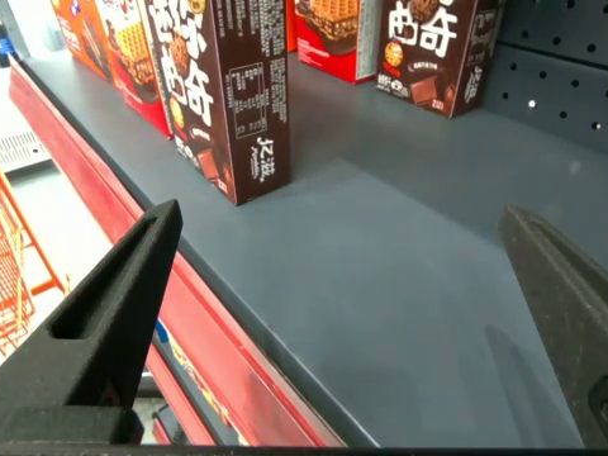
Seen from the camera, which is farther off, the shelf at <417, 304> or the spot at pixel <151, 169>? spot at pixel <151, 169>
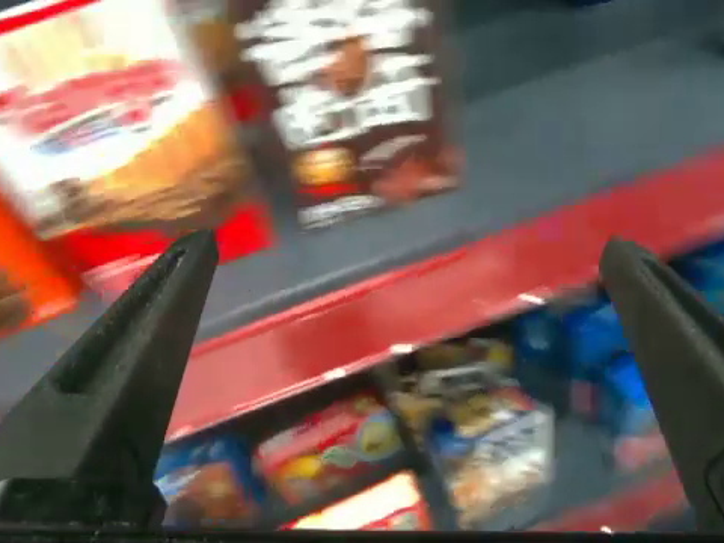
Seen from the camera, which is farther off, the brown box at <338, 104> or the spot at pixel <661, 24>? spot at pixel <661, 24>
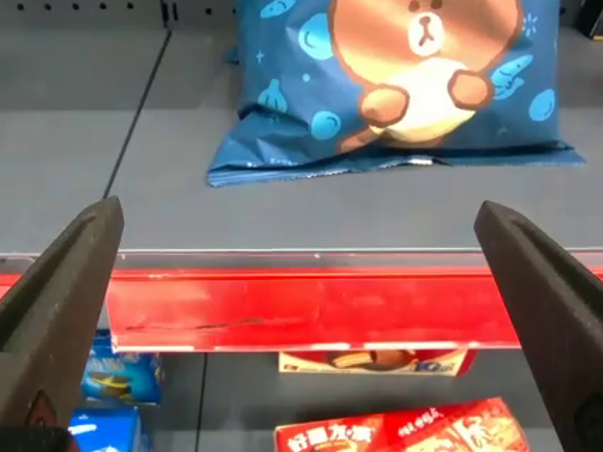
Seen from the camera, which is farther off, the bear at <399, 72> or the spot at pixel <513, 155>? spot at pixel <513, 155>
